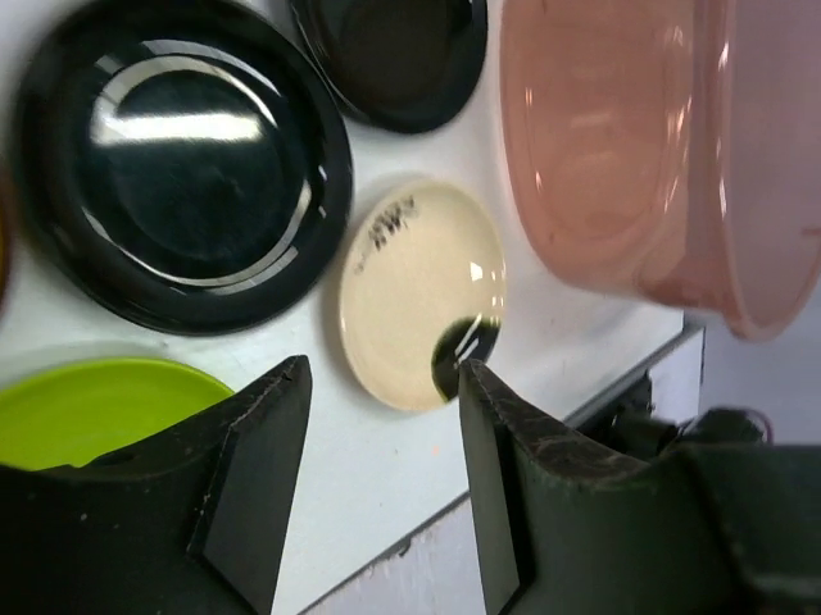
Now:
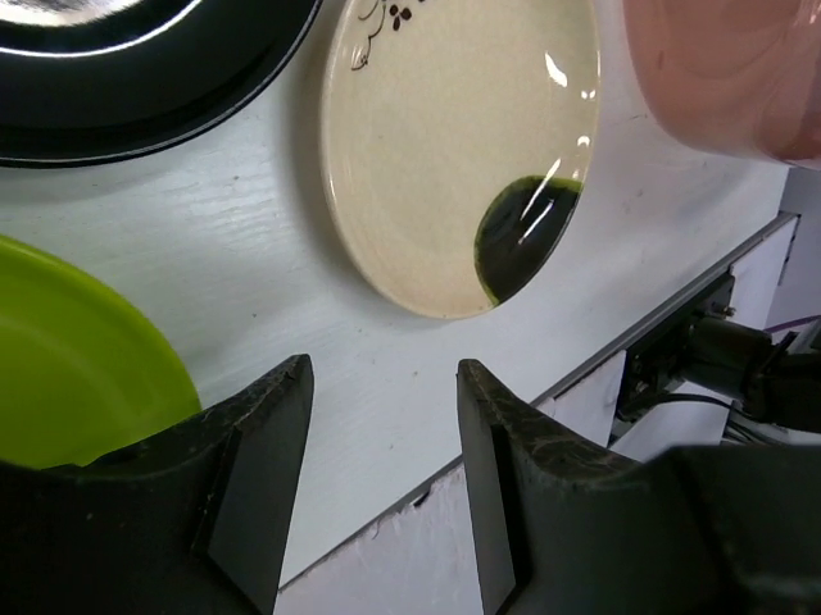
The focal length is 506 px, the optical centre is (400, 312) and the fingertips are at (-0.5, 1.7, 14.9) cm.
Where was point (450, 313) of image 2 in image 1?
[417, 407]
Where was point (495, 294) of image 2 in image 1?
[446, 394]
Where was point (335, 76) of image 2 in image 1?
[346, 278]
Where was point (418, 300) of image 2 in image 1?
[395, 399]
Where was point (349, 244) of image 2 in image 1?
[352, 364]
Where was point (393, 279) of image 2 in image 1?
[378, 386]
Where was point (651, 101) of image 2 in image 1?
[547, 263]
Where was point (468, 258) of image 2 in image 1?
[427, 372]
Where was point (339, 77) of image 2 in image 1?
[348, 278]
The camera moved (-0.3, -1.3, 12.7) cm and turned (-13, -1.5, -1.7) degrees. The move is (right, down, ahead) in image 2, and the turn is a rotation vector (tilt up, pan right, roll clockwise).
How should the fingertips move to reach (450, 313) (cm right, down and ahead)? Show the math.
In image 1: (417, 407)
Lens distortion: small, but the shift is too small to rely on once the turn is undone
Depth by eye ≈ 21.0 cm
Right of the camera = (x - centre x) * depth / focal length = (450 - 400) * 21.0 / 506 = 2.1 cm
Down from the camera = (y - centre y) * depth / focal length = (313 - 312) * 21.0 / 506 = 0.0 cm
Offset = (right, down, depth) - fingertips = (2.1, 0.0, 21.0) - (-0.5, 1.7, 14.9) = (2.6, -1.7, 6.1) cm
If I closed now, would that point be between the fingertips? no
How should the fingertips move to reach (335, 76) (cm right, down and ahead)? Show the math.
In image 1: (346, 278)
Lens distortion: small
With the camera's turn undone = (346, 278) rotated by (13, 1.5, 1.7) degrees = (360, 158)
Parallax in y = 158 - 76 = 82 px
Pixels from centre = 158 - 312 = -154 px
Depth = (focal length * move down - pixels from centre * move ahead) / parallax = (506 * (-1.3) - (-154) * 12.7) / 82 = (-657.8 - (-1955.8)) / 82 = 1298 / 82 = 15.8 cm
Right of the camera = (x - centre x) * depth / focal length = (335 - 400) * 15.8 / 506 = -2.0 cm
Down from the camera = (y - centre y) * depth / focal length = (76 - 312) * 15.8 / 506 = -7.4 cm
Offset = (right, down, depth) - fingertips = (-2.0, -7.4, 15.8) - (-0.5, 1.7, 14.9) = (-1.5, -9.1, 0.9) cm
If I closed now, would that point be between the fingertips? no
